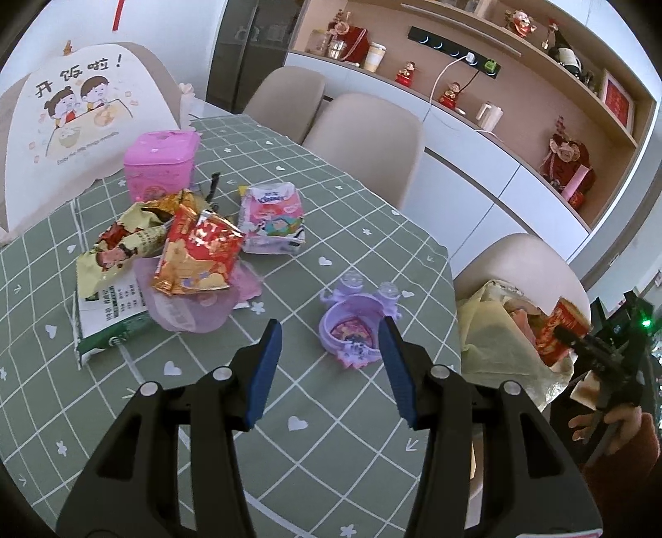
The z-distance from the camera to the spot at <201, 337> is 191 millimetres.
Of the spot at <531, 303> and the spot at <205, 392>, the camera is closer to the spot at <205, 392>.
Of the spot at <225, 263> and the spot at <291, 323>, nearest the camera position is the spot at <225, 263>.
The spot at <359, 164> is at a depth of 896 millimetres.
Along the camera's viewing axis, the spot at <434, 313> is 295 millimetres out.
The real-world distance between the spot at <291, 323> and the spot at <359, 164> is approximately 806 millimetres.
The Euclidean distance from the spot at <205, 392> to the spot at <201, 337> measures 146 millimetres.
